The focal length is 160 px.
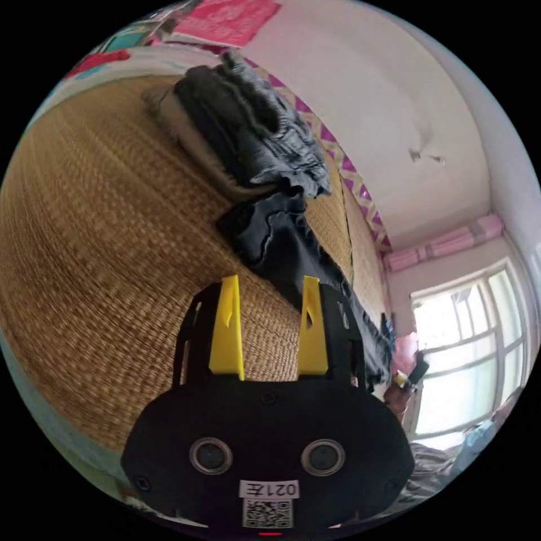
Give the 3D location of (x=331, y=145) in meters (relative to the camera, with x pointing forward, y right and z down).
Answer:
(1.718, 0.828, -1.845)

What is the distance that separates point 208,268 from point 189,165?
0.675 feet

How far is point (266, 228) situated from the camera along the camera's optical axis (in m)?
0.296

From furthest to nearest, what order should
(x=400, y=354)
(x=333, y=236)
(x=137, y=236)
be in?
(x=400, y=354), (x=333, y=236), (x=137, y=236)

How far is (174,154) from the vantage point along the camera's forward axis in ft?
0.703

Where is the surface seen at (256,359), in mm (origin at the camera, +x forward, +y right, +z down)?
(240, -27, 139)

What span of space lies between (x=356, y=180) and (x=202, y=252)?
8.933ft

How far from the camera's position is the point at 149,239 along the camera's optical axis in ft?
0.564

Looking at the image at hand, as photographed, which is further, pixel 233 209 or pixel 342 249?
pixel 342 249

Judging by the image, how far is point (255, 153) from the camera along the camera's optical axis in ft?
0.629

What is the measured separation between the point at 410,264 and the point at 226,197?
3421 millimetres

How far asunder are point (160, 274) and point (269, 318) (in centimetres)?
19.2

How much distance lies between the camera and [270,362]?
257 mm

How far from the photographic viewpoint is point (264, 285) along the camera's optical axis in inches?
11.65

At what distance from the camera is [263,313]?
27.7 centimetres

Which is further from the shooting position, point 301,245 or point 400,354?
point 400,354

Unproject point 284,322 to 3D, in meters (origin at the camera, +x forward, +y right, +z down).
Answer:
(0.309, 0.023, 0.093)

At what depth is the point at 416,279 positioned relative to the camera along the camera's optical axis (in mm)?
2199

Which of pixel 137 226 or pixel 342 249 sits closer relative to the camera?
pixel 137 226

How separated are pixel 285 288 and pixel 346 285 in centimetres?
35.6

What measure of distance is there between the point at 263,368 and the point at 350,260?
0.762 metres

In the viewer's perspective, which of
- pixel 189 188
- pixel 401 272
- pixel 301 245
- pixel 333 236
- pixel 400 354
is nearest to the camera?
pixel 189 188

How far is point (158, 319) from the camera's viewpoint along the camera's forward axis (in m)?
0.160
